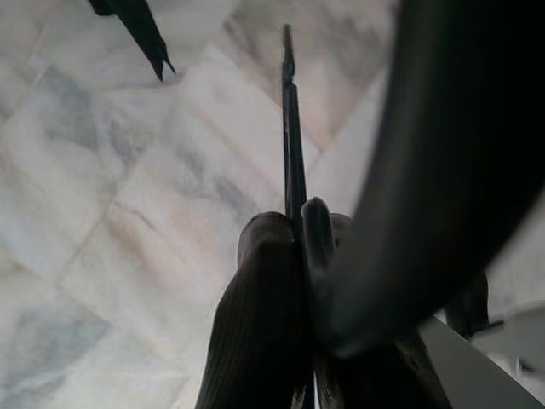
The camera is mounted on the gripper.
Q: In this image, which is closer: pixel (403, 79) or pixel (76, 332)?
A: pixel (403, 79)
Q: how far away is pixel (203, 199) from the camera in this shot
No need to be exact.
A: 67 cm
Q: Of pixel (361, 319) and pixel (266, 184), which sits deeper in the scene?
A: pixel (266, 184)
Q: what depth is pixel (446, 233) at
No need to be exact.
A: 7 cm
